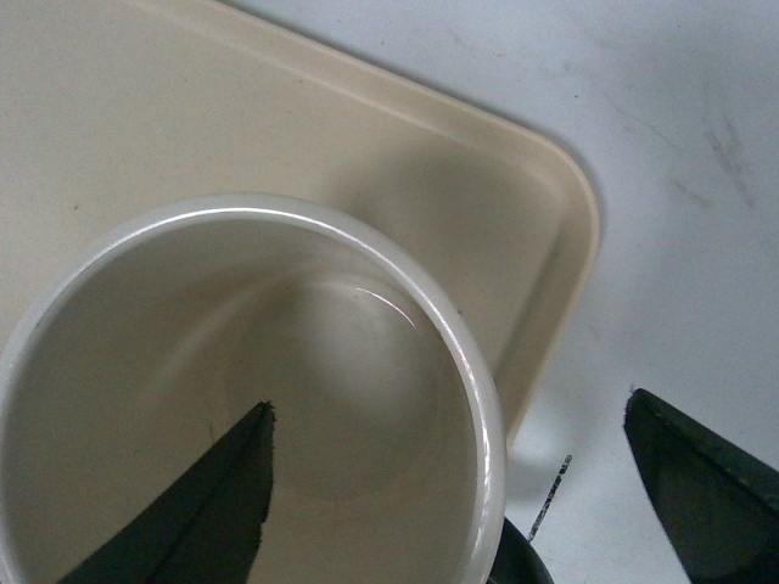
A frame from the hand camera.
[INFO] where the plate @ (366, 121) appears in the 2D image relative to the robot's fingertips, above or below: Above
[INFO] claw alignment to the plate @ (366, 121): Left 2cm; up 4cm
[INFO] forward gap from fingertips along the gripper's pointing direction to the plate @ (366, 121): 11cm
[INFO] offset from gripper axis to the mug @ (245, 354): Left 6cm; down 3cm
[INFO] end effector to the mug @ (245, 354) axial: 6cm
